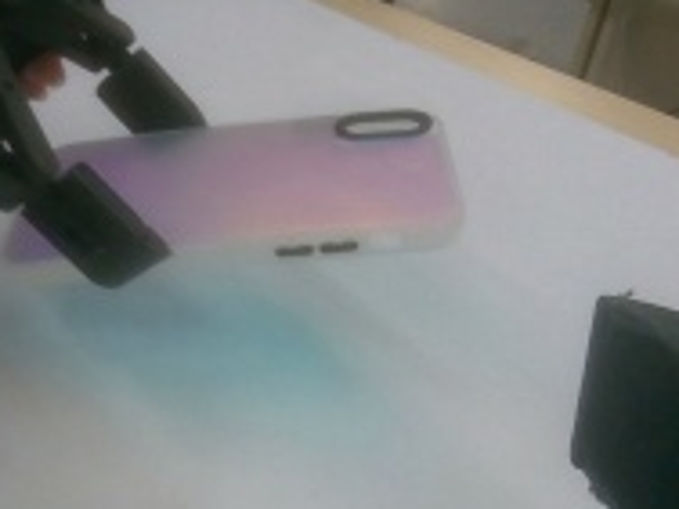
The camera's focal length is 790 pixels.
Find the real distance, not the image one, between the spot at (66, 406) and the spot at (334, 189).

4.4in

Looking at this photo, what's the depth of the spot at (225, 120)?

17.0in

How much more remote from the camera is the spot at (471, 23) than the spot at (66, 406)?

90.3in

How far into the scene is the spot at (323, 427), counting from the camera?

10.2in

the camera and the spot at (334, 189) less than 5in apart?

nope

